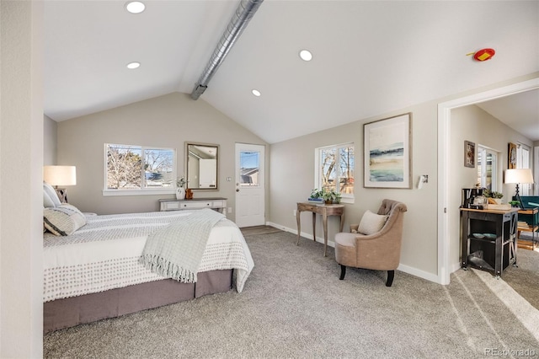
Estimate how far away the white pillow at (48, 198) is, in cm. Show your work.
Edges: (45, 190), (46, 207)
Physical span ≈ 16.6 cm
Apparent span = √((46 - 45)² + (207 - 190)²) = 17 px
Focal length ≈ 240 px
Depth = focal length × physical span / apparent span = 240 × 16.6 / 17 = 234.4 cm
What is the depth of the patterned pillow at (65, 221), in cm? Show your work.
Edges: (43, 219), (86, 219)
Physical span ≈ 35.9 cm
Apparent span = 86 - 43 = 43 px
Depth = focal length × physical span / apparent span = 240 × 35.9 / 43 = 200.4 cm
